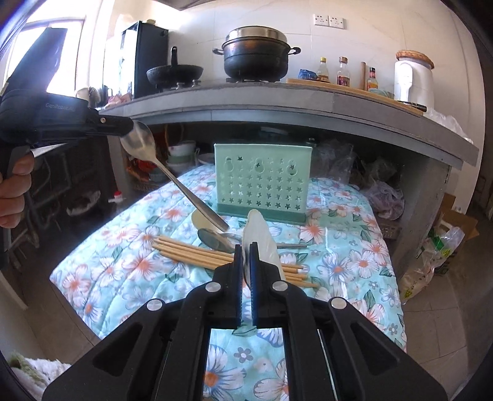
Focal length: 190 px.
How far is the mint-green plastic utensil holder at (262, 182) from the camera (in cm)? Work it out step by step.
Real size ≈ 17.5 cm
Opposite edges: (215, 178), (308, 186)
Size in the image = √((308 − 215)² + (186 − 178)²) = 93 px
Distance from the camera = focal length × real size / size in the image = 190 × 17.5 / 93 = 35.8 cm
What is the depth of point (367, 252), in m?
0.280
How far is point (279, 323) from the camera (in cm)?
6.4
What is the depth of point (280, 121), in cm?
51.0
